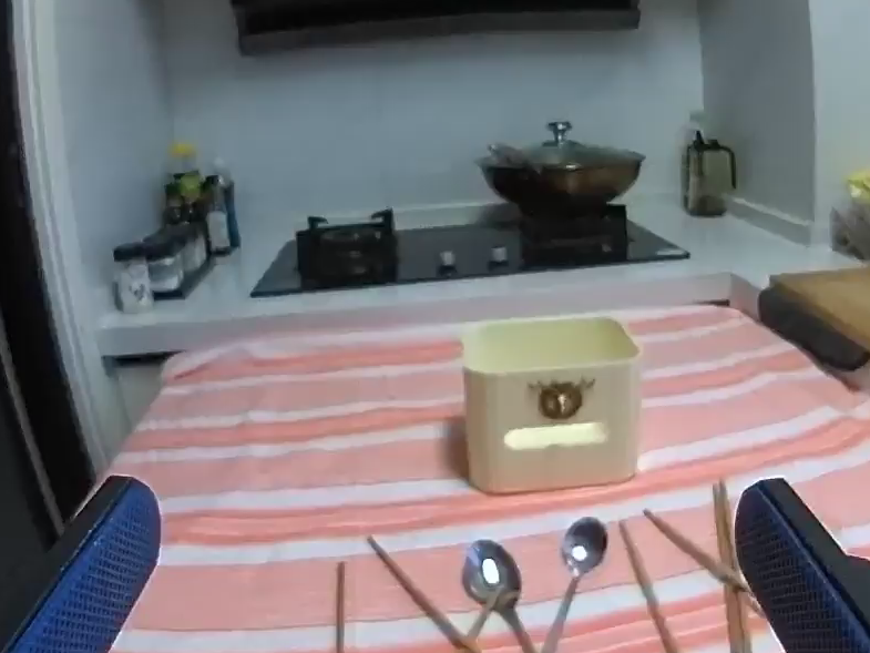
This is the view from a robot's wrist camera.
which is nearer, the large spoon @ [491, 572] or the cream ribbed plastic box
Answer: large spoon
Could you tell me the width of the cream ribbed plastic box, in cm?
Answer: 15.6
